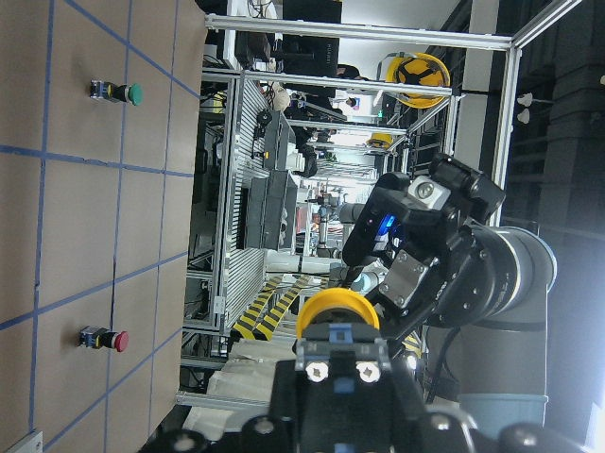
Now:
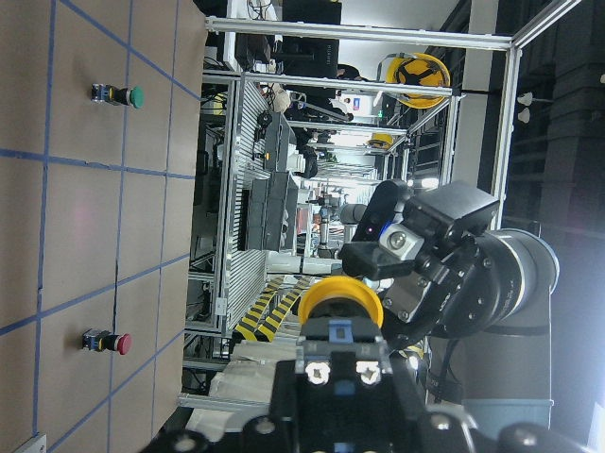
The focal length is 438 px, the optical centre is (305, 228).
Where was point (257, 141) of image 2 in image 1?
[256, 139]
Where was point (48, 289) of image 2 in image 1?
[46, 285]
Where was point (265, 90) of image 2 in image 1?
[264, 88]
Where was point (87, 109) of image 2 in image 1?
[86, 105]
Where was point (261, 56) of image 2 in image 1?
[261, 54]
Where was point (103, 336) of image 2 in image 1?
[100, 333]
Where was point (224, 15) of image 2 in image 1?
[224, 13]
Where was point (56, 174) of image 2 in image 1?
[54, 170]
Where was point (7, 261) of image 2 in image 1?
[4, 258]
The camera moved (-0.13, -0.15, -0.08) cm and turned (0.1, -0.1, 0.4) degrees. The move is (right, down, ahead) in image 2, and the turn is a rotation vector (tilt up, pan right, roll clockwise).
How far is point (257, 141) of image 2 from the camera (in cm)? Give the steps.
Same point in image 1: (256, 139)
Lens distortion: small
Without the rotation = (256, 139) rotated by (-0.1, 0.1, -0.4) degrees = (256, 140)
Shift in x = 256 - 257 = -1 px, too small to triangulate
Depth by eye ≈ 230.1 cm
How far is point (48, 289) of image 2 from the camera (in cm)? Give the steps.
Same point in image 1: (46, 285)
Lens distortion: small
Without the rotation = (46, 285) rotated by (-0.1, 0.1, -0.4) degrees = (47, 288)
Shift in x = 47 - 48 = -1 px, too small to triangulate
Depth by eye ≈ 68.7 cm
